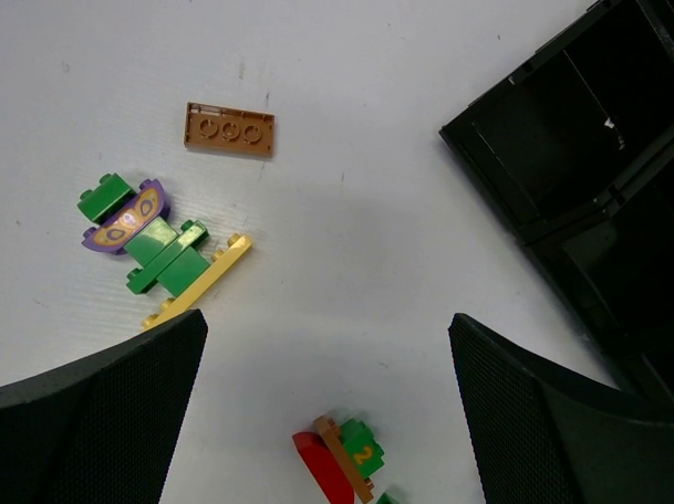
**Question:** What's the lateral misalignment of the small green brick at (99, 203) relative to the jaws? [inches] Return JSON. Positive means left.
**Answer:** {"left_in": 5.9}

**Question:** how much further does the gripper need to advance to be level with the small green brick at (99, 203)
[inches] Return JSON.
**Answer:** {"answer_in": 4.7}

